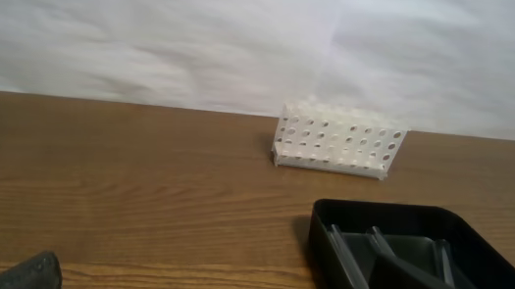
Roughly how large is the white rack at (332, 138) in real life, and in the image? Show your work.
Actual size ≈ 18.9 cm
Edges: (277, 131), (398, 148)
Size in the image = √((398 − 277)² + (148 − 131)²) = 122 px
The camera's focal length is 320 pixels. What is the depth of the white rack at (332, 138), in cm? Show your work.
Depth = focal length × actual size ÷ size in the image = 320 × 18.9 ÷ 122 = 49.6 cm
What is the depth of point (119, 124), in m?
0.538
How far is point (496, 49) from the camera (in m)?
0.619
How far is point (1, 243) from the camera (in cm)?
30.0
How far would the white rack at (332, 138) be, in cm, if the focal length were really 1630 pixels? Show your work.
Depth = focal length × actual size ÷ size in the image = 1630 × 18.9 ÷ 122 = 252.5 cm
